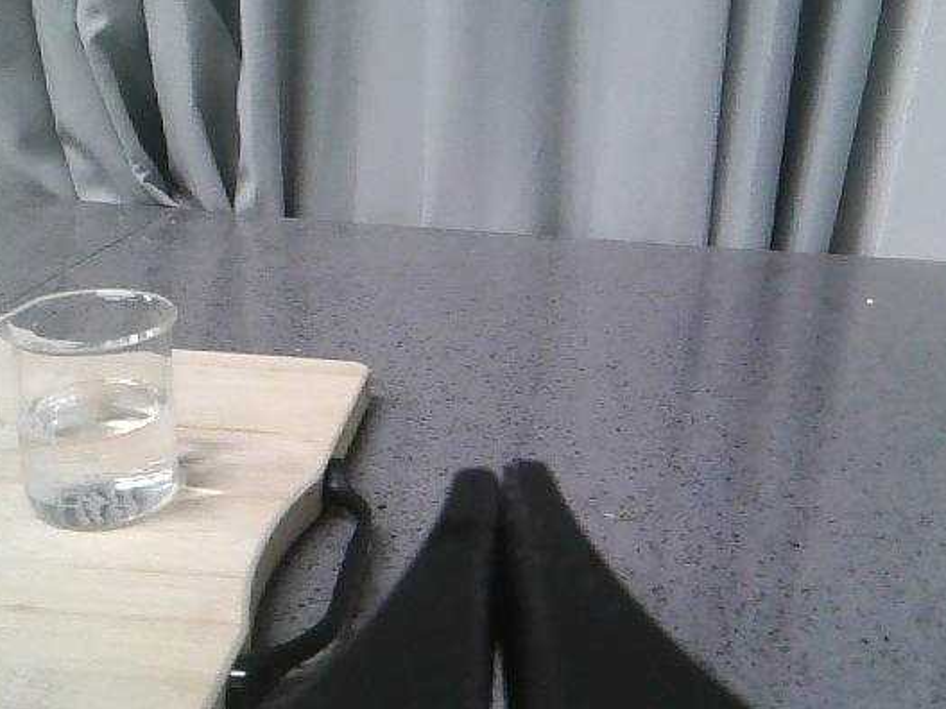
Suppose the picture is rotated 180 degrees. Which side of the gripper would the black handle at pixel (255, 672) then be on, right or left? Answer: right
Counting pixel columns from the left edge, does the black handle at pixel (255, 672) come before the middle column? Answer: yes
